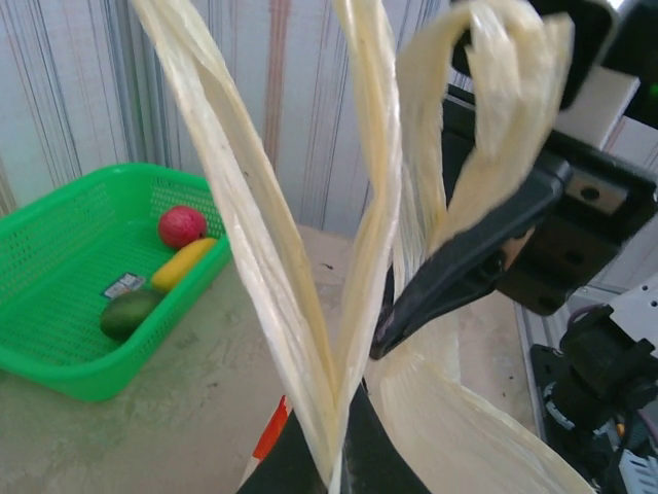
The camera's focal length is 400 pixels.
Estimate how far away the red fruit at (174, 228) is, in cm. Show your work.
True size ≈ 7.1 cm
Edges: (159, 237), (202, 214)
Size in the image = √((202 − 159)² + (237 − 214)²) = 49 px
Distance = focal length × true size ÷ size in the image = 400 × 7.1 ÷ 49 = 58.0 cm
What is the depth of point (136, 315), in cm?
45.1
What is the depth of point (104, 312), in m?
0.454
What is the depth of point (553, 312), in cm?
16.7
